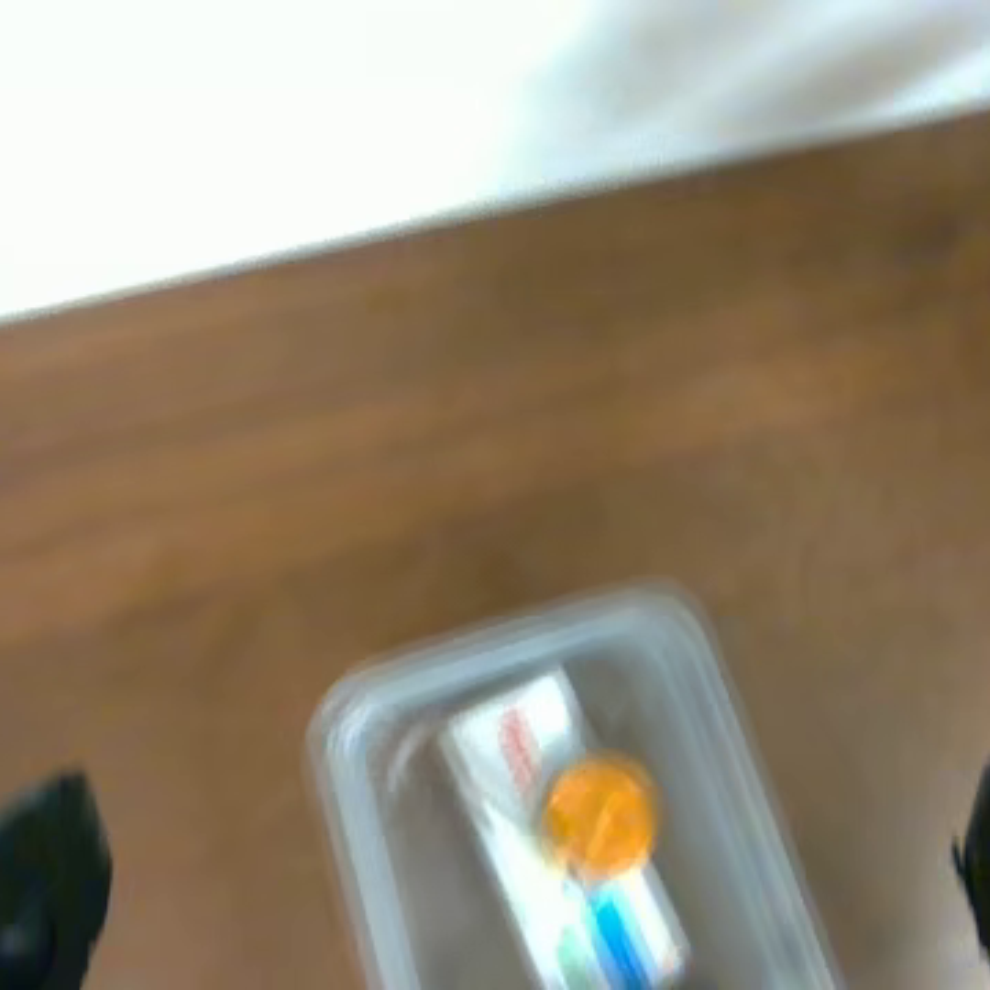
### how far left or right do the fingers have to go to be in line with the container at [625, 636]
2.8 cm right

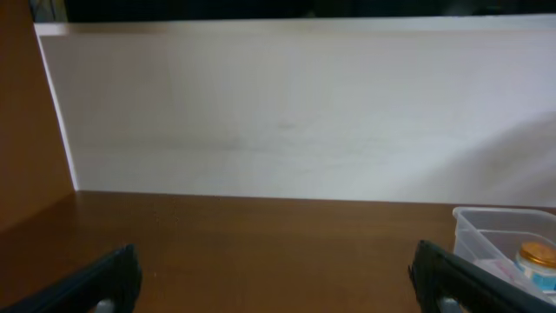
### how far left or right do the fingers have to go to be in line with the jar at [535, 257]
30.8 cm right

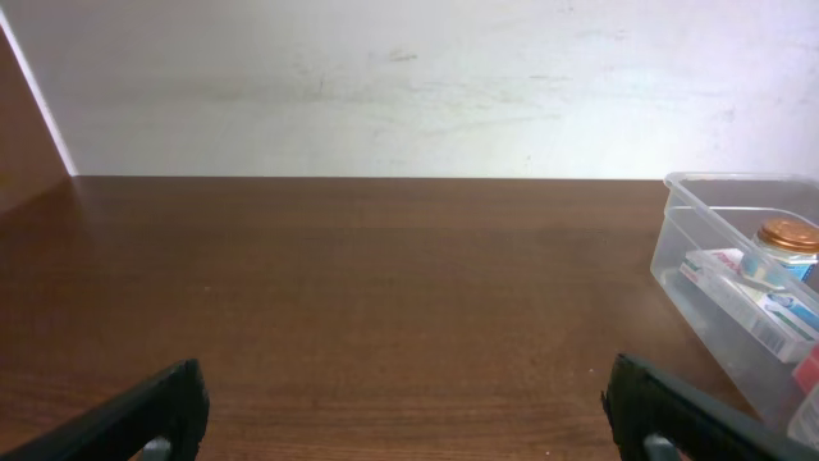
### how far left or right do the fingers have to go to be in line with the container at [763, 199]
32.8 cm right

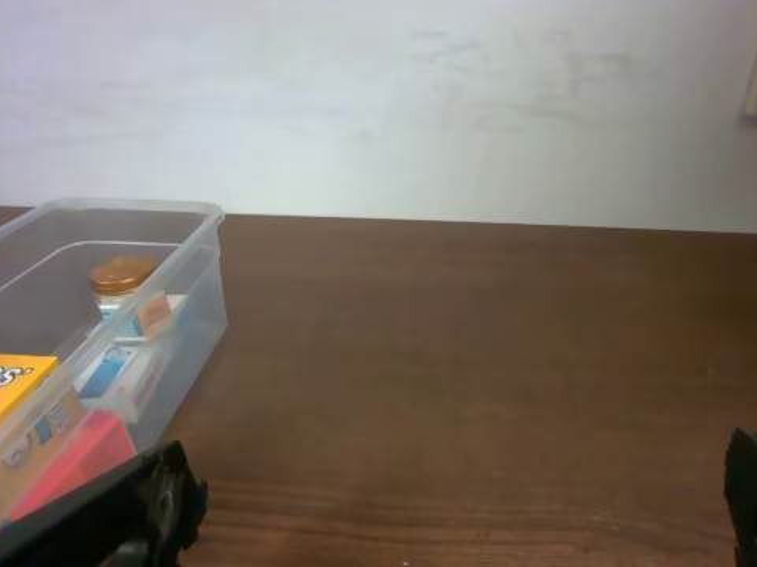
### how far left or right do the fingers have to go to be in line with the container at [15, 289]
28.2 cm left

